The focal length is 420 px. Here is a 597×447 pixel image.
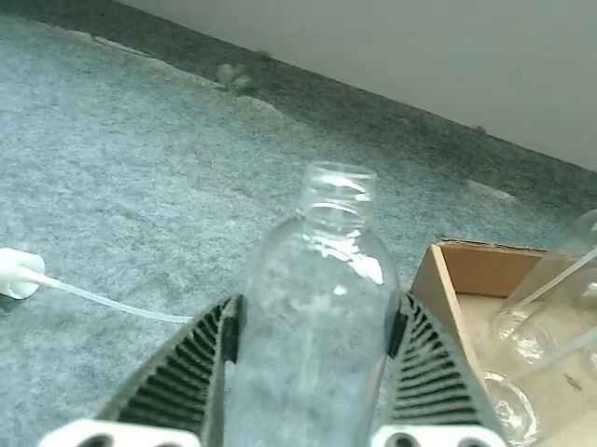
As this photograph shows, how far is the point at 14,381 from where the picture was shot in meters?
0.19

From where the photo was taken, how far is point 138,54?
1.405ft

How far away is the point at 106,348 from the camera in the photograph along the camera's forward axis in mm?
206

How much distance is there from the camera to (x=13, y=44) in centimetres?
40.3

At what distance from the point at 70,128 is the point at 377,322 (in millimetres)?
308

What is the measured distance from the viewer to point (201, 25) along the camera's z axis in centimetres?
49.3

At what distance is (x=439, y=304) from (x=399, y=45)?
0.29 meters

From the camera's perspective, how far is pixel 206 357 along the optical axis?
0.323 feet

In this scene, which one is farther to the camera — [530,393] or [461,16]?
[461,16]

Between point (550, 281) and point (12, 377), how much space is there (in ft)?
0.92

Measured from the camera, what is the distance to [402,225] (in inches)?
12.08

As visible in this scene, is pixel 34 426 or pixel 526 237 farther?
pixel 526 237

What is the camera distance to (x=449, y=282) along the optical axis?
0.22m

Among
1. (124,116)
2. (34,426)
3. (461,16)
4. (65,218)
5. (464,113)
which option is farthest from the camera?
(464,113)

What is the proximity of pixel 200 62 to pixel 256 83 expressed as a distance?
0.07 metres

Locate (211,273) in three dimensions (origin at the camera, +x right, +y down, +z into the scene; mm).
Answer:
(-58, 29, 248)

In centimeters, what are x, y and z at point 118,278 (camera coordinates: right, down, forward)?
(-10.7, 3.1, 23.5)

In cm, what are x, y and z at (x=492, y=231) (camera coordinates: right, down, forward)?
(13.8, 0.6, 31.8)

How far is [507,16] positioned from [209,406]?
39.9 centimetres

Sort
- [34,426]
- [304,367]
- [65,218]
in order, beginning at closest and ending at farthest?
[304,367] < [34,426] < [65,218]

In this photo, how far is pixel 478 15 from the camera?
0.37 metres

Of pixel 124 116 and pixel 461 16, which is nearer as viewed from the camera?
pixel 124 116

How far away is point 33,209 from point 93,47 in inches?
9.43
